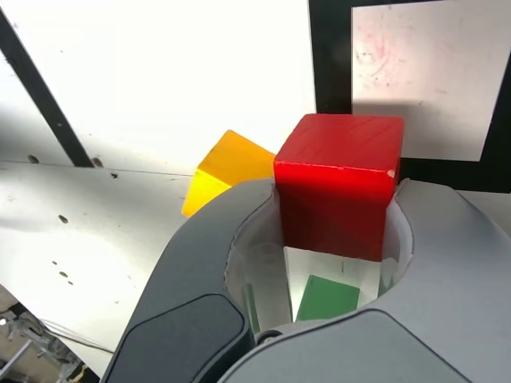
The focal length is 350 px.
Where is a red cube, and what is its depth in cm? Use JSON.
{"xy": [336, 165], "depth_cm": 10.4}
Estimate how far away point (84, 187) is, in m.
0.28
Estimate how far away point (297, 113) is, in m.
0.18
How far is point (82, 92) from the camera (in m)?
0.21
